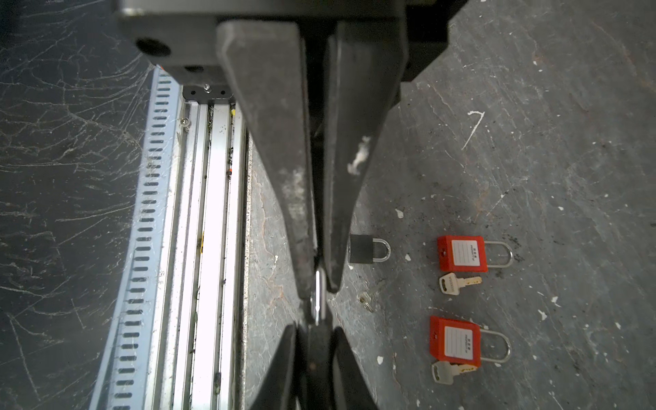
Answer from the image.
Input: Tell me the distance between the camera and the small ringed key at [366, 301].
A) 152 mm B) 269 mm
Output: B
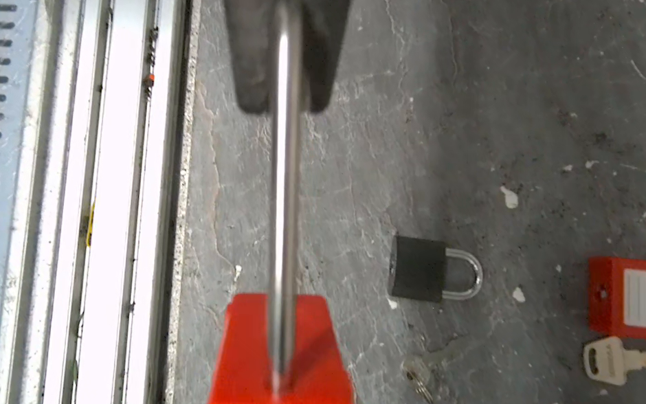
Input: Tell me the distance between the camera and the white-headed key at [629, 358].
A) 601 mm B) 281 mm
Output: B
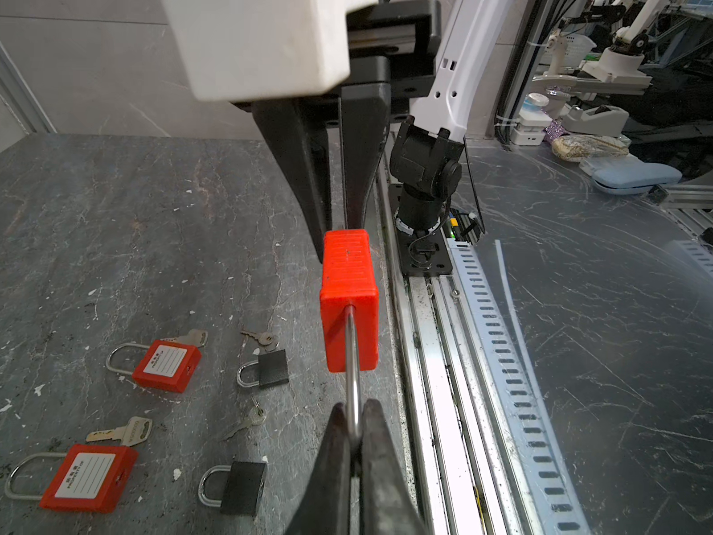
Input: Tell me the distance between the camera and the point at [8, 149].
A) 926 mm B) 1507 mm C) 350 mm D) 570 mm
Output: D
